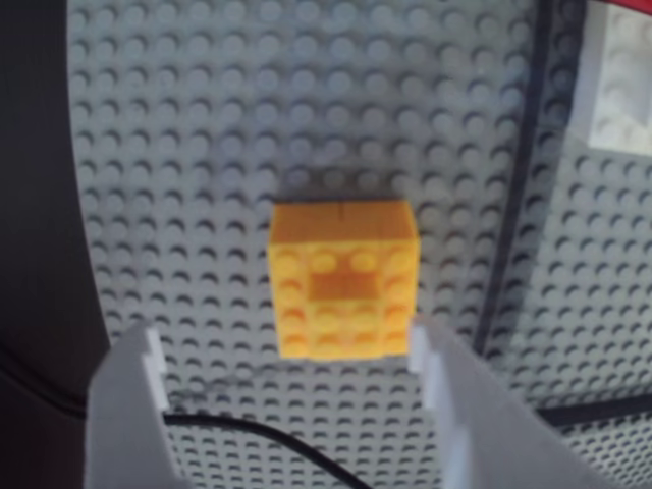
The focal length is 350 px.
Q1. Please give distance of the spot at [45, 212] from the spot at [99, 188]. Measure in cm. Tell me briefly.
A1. They're about 2.8 cm apart.

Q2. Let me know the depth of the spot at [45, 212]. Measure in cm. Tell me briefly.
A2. It's roughly 15.4 cm from the lens.

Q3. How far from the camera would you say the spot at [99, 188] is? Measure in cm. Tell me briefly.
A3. Its depth is about 15.0 cm.

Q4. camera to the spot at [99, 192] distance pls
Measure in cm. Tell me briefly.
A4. Maybe 15.0 cm.

